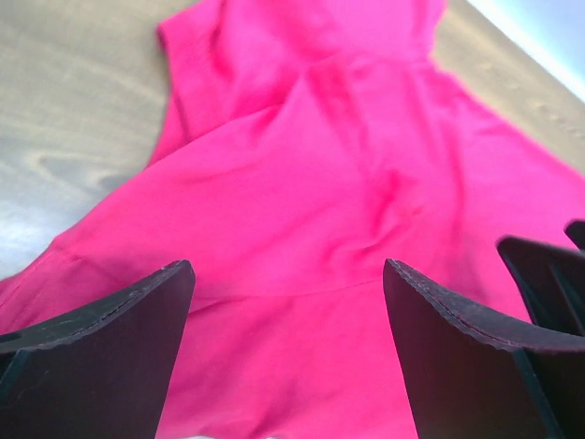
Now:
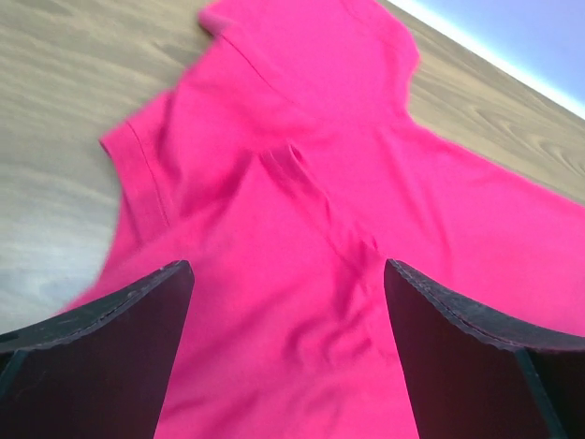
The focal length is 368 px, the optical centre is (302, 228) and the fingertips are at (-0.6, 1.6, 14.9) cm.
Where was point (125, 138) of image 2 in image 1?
[179, 32]
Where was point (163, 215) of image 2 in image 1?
[213, 112]
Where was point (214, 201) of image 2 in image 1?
[263, 108]
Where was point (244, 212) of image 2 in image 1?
[290, 123]
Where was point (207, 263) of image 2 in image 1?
[254, 166]
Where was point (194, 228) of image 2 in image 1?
[243, 129]
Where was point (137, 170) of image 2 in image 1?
[189, 66]
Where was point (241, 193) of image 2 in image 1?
[289, 102]
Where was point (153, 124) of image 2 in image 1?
[206, 23]
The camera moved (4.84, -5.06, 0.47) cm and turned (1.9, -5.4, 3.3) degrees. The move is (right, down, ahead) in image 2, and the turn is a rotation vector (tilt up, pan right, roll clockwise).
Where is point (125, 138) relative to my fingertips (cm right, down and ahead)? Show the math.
In image 1: (179, 32)
Lens distortion: small
Corrected for the turn = (179, 32) rotated by (-1.9, 5.4, -3.3) degrees = (208, 59)
Shift in x = 208 - 125 = 83 px
Pixels from centre = 208 - 302 = -94 px
Depth = (focal length * move right - pixels from centre * move ahead) / shift = (368 * 4.84 - (-94) * 0.47) / 83 = (1781.12 - (-44.18)) / 83 = 1825.3 / 83 = 22.0 cm
Right of the camera = (x - centre x) * depth / focal length = (125 - 302) * 22.0 / 368 = -10.6 cm
Down from the camera = (y - centre y) * depth / focal length = (138 - 228) * 22.0 / 368 = -5.4 cm
Offset = (right, down, depth) - fingertips = (-10.6, -5.4, 22.0) - (-0.6, 1.6, 14.9) = (-10.0, -7.0, 7.1) cm
Between the fingers? no
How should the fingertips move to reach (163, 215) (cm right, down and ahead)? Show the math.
In image 1: (213, 112)
Lens distortion: small
Corrected for the turn = (213, 112) rotated by (-1.9, 5.4, -3.3) degrees = (244, 131)
Shift in y = 131 - 215 = -84 px
Pixels from centre = 131 - 228 = -97 px
Depth = (focal length * move down - pixels from centre * move ahead) / shift = (368 * (-5.06) - (-97) * 0.47) / (-84) = (-1862.08 - (-45.59)) / (-84) = -1816.49 / (-84) = 21.6 cm
Right of the camera = (x - centre x) * depth / focal length = (163 - 302) * 21.6 / 368 = -8.2 cm
Down from the camera = (y - centre y) * depth / focal length = (215 - 228) * 21.6 / 368 = -0.8 cm
Offset = (right, down, depth) - fingertips = (-8.2, -0.8, 21.6) - (-0.6, 1.6, 14.9) = (-7.6, -2.4, 6.7) cm
Between the fingers? no
